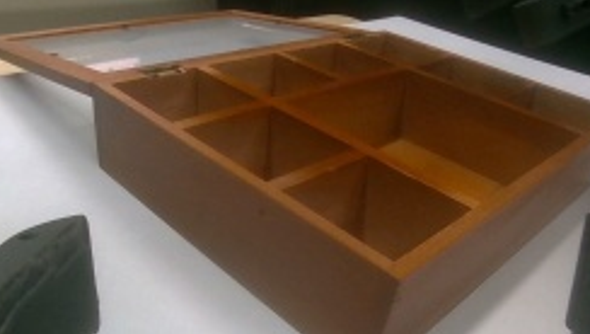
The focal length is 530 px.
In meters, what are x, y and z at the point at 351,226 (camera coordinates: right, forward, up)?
(0.027, 0.248, -0.028)

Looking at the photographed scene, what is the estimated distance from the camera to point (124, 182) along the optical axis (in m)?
0.276

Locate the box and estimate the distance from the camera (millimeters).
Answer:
(252, 240), 210 millimeters

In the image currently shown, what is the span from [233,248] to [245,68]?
150mm

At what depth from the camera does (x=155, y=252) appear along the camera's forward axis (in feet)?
0.773

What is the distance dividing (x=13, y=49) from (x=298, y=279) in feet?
0.918

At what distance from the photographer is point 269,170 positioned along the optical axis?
28.2cm

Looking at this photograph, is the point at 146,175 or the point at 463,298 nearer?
the point at 463,298

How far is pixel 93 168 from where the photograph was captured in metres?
0.291

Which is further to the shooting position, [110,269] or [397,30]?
[397,30]

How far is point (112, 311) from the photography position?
0.201 m

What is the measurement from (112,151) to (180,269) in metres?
0.086

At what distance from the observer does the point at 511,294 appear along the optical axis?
24.3cm

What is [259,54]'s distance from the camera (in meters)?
0.348

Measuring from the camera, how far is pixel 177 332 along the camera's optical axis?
0.641 ft

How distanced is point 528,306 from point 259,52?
22.2 cm

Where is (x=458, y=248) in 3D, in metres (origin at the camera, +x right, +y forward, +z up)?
(0.060, 0.193, -0.030)

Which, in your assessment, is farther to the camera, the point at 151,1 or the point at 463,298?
the point at 151,1
